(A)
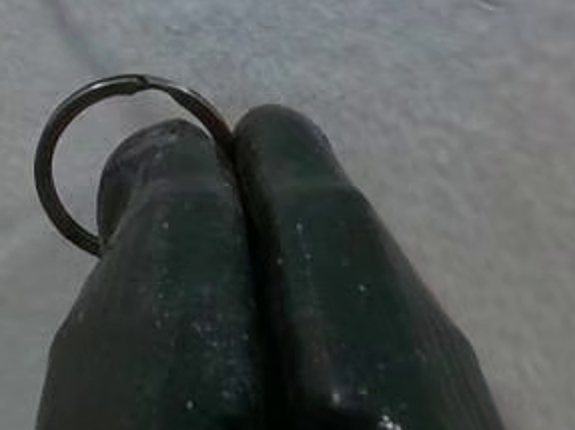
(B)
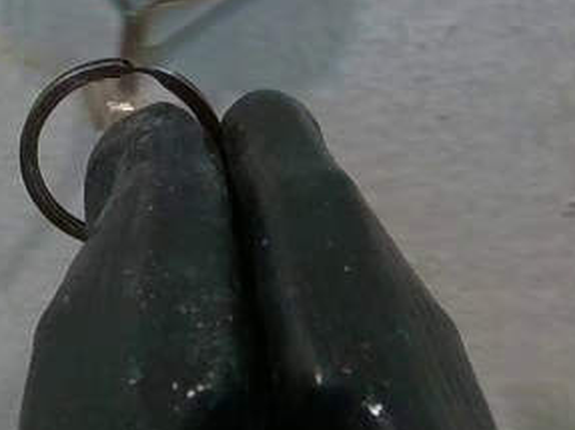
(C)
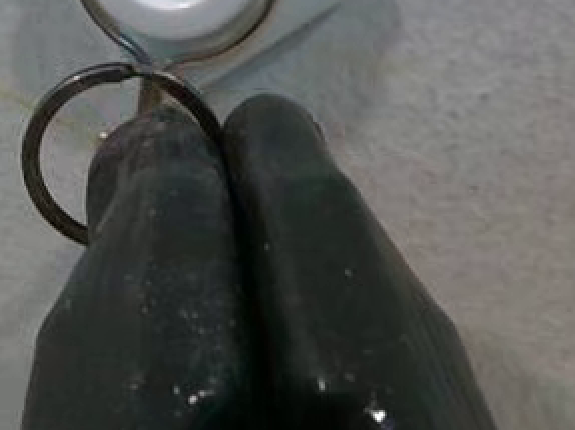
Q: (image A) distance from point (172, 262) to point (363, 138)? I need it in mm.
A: 42 mm
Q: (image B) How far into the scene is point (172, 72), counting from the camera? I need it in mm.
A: 129 mm
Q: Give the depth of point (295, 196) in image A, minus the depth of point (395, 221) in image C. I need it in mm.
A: -39 mm
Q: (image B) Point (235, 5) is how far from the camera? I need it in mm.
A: 124 mm
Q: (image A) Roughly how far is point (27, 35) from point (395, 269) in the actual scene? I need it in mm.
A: 72 mm
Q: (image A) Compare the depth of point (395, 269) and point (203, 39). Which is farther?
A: point (203, 39)
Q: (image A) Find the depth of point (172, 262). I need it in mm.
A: 67 mm
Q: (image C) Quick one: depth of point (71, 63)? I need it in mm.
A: 126 mm
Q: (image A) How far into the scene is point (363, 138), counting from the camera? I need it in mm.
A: 102 mm
